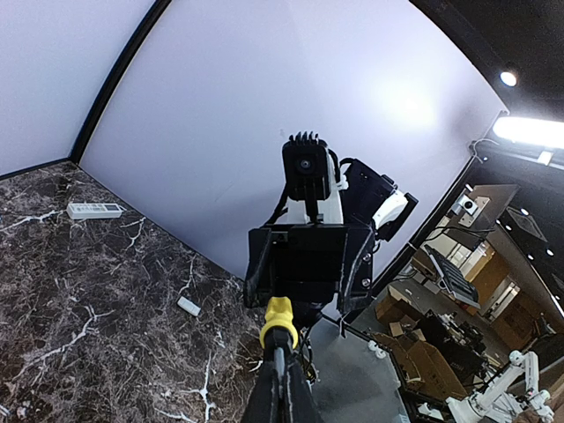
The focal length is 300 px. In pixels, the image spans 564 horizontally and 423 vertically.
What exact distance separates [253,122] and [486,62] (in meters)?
2.34

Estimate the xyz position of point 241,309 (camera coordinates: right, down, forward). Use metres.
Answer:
(-0.080, 0.237, 0.712)

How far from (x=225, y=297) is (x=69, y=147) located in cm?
63.7

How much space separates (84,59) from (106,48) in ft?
0.26

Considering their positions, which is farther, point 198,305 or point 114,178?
point 114,178

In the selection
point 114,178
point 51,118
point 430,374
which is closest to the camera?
point 51,118

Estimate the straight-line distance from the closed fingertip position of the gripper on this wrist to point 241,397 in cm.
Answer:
47.2

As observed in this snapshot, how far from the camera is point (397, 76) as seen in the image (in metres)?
0.73

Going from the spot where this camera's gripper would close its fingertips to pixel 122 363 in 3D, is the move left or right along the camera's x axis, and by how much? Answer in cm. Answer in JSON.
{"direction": "left", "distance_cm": 23.3}

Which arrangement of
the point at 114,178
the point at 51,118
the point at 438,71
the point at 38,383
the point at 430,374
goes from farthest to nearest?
the point at 430,374 > the point at 114,178 > the point at 438,71 > the point at 51,118 > the point at 38,383

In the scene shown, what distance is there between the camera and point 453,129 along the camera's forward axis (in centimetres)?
76.0

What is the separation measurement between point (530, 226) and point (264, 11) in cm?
537.0

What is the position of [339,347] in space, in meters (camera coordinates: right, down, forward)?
(0.193, 0.400, 0.823)

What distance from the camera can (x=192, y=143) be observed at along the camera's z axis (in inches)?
31.45

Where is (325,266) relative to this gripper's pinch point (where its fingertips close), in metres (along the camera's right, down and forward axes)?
(0.041, -0.008, 0.160)

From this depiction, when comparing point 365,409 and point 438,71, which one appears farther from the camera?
point 438,71

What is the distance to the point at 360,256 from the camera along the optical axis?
0.23 m

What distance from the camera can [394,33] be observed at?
2.267ft

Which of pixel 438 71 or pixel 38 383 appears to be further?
pixel 438 71

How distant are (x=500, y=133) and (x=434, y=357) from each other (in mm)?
1886

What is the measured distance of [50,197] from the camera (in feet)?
1.83

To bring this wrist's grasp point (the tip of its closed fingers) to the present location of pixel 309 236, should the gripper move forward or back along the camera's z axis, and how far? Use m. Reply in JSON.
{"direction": "forward", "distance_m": 0.157}

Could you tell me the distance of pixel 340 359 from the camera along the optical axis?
2.527 feet

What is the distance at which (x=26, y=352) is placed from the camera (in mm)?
279

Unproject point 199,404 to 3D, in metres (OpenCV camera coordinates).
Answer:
(-0.119, 0.304, 0.405)

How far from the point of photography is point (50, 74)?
19.25 inches

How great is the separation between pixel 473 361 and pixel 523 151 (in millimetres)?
3539
